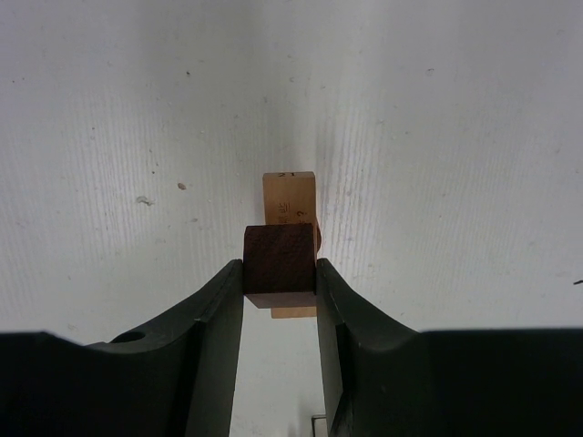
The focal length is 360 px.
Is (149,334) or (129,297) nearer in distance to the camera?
(149,334)

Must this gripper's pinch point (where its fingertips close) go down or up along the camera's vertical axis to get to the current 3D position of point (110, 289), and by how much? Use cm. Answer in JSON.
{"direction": "down", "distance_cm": 3.0}

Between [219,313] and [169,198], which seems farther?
[169,198]

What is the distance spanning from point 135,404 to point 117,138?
20.9 cm

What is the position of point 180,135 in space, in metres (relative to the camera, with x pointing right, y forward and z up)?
(-0.071, 0.227, 0.054)

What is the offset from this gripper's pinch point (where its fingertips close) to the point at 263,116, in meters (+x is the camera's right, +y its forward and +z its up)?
(-0.013, 0.076, 0.085)

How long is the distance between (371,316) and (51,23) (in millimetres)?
240

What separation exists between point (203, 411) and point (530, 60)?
25.8 centimetres

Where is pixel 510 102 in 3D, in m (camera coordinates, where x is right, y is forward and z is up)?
(0.138, 0.227, 0.076)

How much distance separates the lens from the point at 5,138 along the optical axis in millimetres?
225

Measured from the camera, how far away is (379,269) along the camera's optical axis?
0.863 ft

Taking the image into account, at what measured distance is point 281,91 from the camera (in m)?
0.221

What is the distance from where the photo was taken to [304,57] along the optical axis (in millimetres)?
215

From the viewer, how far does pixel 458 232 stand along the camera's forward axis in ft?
0.836

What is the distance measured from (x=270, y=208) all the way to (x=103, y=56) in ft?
0.466

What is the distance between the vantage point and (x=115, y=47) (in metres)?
0.210

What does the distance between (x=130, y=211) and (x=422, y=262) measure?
0.683 feet

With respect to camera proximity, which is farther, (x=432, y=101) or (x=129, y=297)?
(x=129, y=297)

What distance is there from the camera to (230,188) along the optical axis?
24.0cm

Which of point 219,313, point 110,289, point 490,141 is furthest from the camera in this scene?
point 110,289

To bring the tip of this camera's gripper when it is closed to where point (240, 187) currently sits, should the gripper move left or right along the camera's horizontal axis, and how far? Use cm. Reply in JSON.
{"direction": "left", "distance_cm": 3.0}

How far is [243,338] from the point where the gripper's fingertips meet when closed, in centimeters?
15.1

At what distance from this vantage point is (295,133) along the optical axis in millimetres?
229

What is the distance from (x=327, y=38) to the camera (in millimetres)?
212

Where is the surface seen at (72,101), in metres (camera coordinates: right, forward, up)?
(-0.136, 0.219, 0.073)

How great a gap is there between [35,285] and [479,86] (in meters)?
0.332

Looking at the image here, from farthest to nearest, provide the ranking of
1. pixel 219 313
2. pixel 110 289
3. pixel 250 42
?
pixel 110 289
pixel 250 42
pixel 219 313
